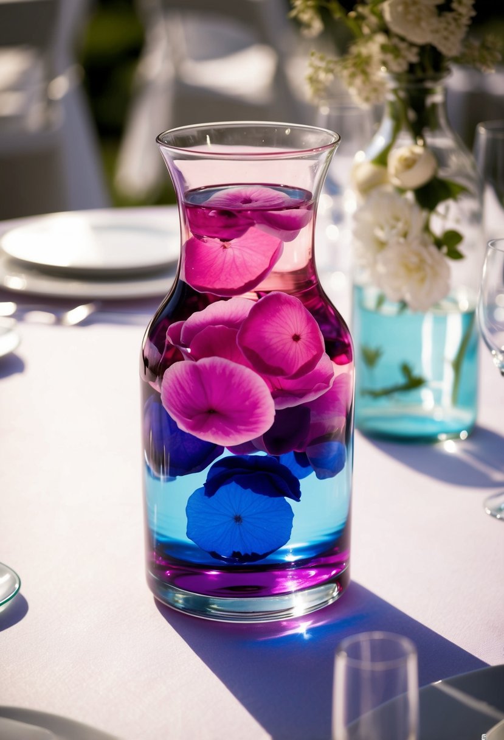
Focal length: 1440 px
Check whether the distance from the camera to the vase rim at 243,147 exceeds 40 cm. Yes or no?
Yes
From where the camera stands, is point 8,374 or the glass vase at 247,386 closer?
The glass vase at 247,386
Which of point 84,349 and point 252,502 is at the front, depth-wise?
Point 252,502
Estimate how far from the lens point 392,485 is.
70.1 cm
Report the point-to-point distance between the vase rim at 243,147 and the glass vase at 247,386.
10.6 cm
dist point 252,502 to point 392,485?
14.8 cm
